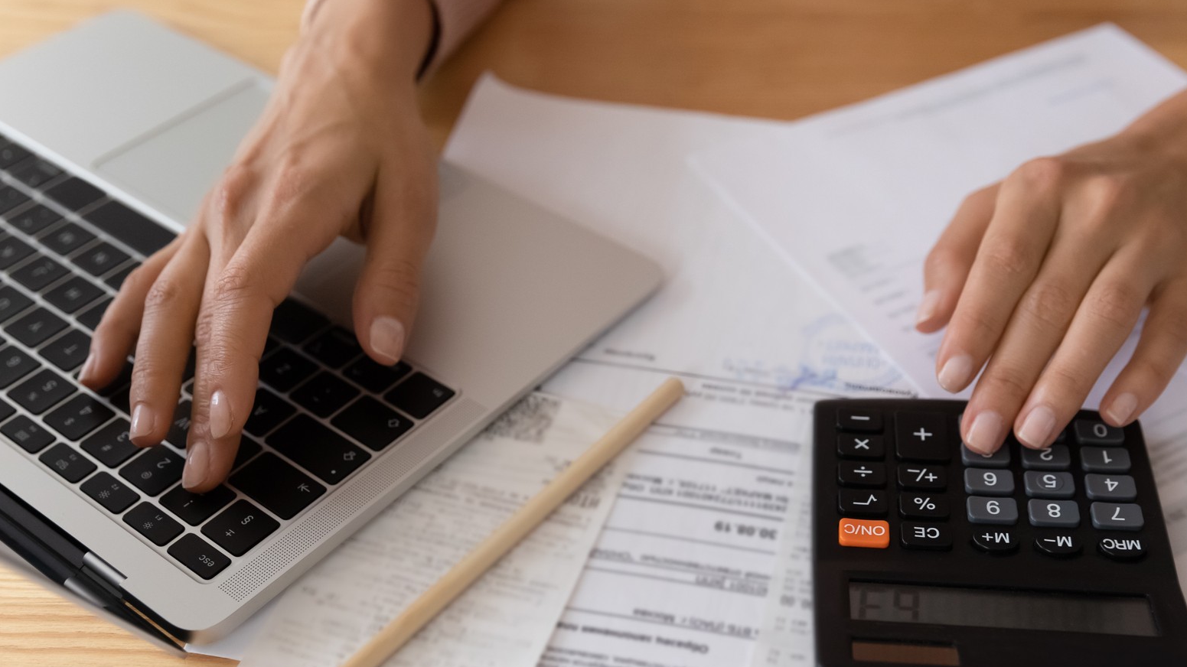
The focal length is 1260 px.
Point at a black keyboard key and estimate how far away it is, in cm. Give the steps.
Position in the image: (318, 450)
Opposite edges: (272, 434), (363, 464)
Size in the image = √((363 − 272)² + (464 − 434)²) = 96 px
Actual size ≈ 3.7 cm
Distance = focal length × actual size ÷ size in the image = 1260 × 3.7 ÷ 96 = 48.6 cm
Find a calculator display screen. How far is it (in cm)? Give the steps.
Position in the image: (1002, 608)
Opposite edges: (850, 599), (1152, 616)
Size in the image = √((1152 − 850)² + (616 − 599)²) = 302 px
Actual size ≈ 10.3 cm
Distance = focal length × actual size ÷ size in the image = 1260 × 10.3 ÷ 302 = 43.0 cm
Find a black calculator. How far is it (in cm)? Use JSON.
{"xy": [996, 561], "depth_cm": 44.2}
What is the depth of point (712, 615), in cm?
46.0
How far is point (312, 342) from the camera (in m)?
0.530
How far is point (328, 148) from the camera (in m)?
0.554
